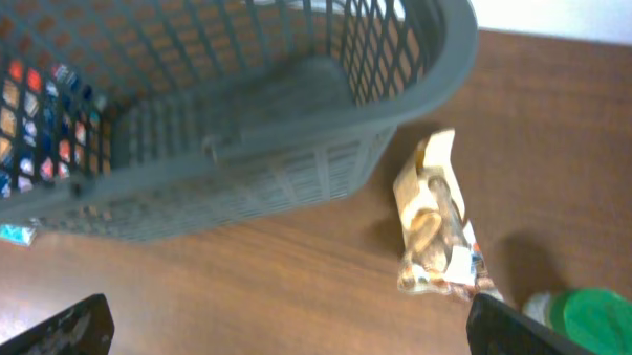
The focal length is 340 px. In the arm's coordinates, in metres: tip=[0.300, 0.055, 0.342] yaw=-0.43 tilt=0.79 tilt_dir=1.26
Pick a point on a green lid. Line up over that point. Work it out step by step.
Green lid: at (591, 312)
Spot straight below the gripper: (329, 314)
Offset right in the image ≈ 0.247 m
Offset up in the image ≈ 0.003 m
Image right, in the arm's axes = (cos(yaw), sin(yaw)) = (cos(-0.43), sin(-0.43)) = (0.909, -0.417)
Image up, in the arm's axes = (-sin(yaw), cos(yaw)) = (0.417, 0.909)
Move = offset right · image right + offset up · image up = 0.247 · (0.909, -0.417) + 0.003 · (0.417, 0.909) = (0.226, -0.100) m
Goal = tip + move = (0.300, 0.055) + (0.226, -0.100) = (0.526, -0.045) m
Length of the move = √(0.226² + (-0.100)²) = 0.247 m
Lined up to begin with (within 0.02 m)? 0.247 ≥ 0.02, so no
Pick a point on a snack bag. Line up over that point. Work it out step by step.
Snack bag: at (444, 270)
Spot straight below the gripper: (329, 314)
Offset right in the image ≈ 0.132 m
Offset up in the image ≈ 0.047 m
Image right, in the arm's axes = (cos(yaw), sin(yaw)) = (cos(-0.43), sin(-0.43)) = (0.909, -0.417)
Image up, in the arm's axes = (-sin(yaw), cos(yaw)) = (0.417, 0.909)
Move = offset right · image right + offset up · image up = 0.132 · (0.909, -0.417) + 0.047 · (0.417, 0.909) = (0.140, -0.012) m
Goal = tip + move = (0.300, 0.055) + (0.140, -0.012) = (0.440, 0.043) m
Length of the move = √(0.140² + (-0.012)²) = 0.141 m
Lined up to begin with (within 0.02 m)? 0.141 ≥ 0.02, so no
